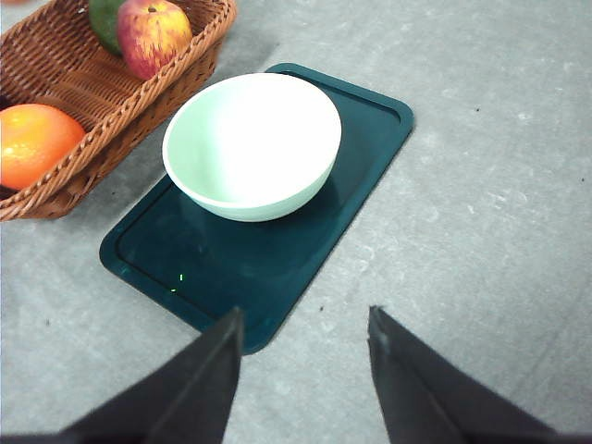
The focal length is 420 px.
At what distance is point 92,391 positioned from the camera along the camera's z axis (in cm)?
28.7

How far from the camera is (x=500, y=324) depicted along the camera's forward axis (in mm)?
288

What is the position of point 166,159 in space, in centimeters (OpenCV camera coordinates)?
(-9.8, -4.4, 30.0)

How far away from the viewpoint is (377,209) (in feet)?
1.127

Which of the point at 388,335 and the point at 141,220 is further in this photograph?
the point at 141,220

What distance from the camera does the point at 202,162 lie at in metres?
0.342

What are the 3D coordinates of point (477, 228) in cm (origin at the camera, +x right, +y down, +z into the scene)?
(13.5, 0.6, 32.7)

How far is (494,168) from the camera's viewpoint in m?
0.354

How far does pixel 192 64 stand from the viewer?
0.382 metres

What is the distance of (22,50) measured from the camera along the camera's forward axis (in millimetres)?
410

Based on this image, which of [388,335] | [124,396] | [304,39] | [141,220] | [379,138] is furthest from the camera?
[304,39]

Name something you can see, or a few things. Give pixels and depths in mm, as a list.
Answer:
- orange (37, 143): 322 mm

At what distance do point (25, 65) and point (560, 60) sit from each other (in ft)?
1.737

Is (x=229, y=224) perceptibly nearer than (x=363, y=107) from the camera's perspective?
Yes

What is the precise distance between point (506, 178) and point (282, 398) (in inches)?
9.74

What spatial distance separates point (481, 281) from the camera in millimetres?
305

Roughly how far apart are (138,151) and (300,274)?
0.206m

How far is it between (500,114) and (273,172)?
8.50 inches
